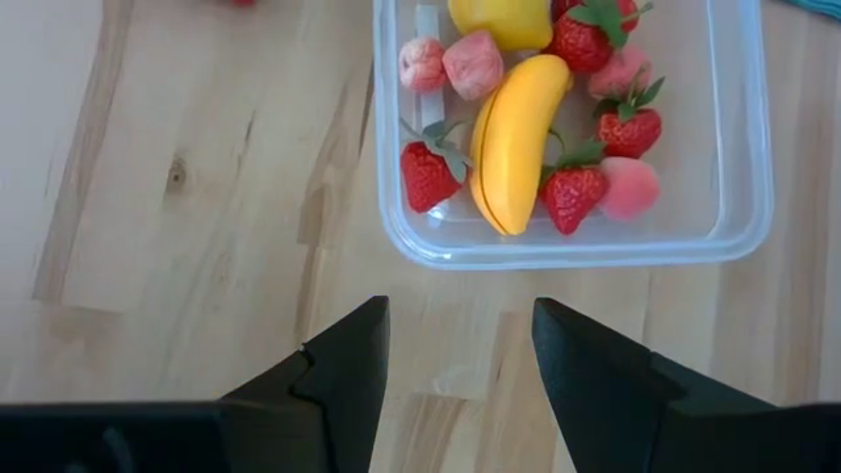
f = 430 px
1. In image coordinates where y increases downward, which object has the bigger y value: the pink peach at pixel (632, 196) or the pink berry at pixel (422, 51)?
the pink peach
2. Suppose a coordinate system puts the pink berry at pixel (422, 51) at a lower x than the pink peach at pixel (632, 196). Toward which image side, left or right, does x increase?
right
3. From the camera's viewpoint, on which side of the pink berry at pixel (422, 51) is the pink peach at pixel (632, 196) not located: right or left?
left
